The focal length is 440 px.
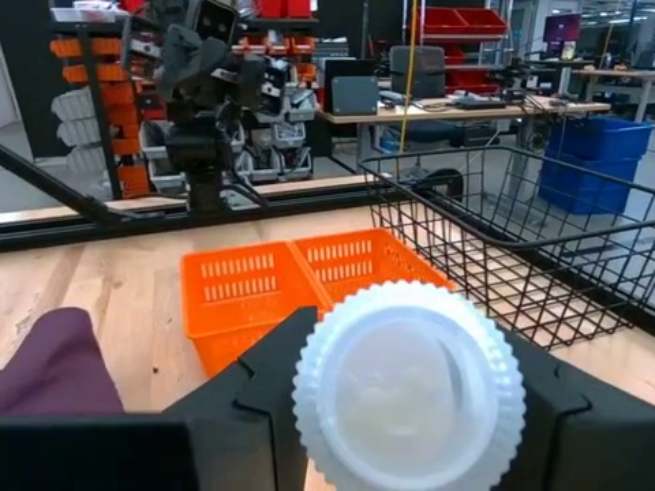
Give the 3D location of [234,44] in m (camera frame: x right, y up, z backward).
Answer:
(-0.112, 0.241, -0.529)

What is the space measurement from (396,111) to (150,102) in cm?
131.2

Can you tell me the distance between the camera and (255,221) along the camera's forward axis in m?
0.697

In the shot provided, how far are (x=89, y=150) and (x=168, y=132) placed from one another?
7.856 feet

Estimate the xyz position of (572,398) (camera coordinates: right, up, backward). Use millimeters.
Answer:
(34, -21, -60)

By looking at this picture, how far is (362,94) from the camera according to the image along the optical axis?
228.5 cm

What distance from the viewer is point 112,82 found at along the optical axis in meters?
2.405

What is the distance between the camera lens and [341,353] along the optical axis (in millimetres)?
62

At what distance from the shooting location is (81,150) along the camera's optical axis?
8.782ft

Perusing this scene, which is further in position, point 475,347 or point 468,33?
point 468,33

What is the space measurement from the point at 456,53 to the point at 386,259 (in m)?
4.626

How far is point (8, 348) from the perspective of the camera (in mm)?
411

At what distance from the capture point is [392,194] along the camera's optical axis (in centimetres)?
75.8

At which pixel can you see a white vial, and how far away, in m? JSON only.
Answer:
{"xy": [407, 382], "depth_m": 0.062}

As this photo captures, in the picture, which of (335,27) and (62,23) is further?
(335,27)

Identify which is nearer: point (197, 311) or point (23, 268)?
point (197, 311)

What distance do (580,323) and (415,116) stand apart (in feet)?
6.849

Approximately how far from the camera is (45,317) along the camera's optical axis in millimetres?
314
